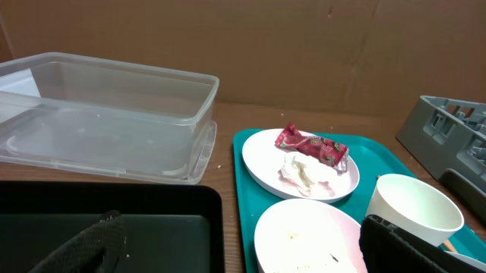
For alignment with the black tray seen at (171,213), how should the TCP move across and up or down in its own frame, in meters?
0.086m to the left, 0.139m down
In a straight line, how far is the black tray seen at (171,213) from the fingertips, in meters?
~0.225m
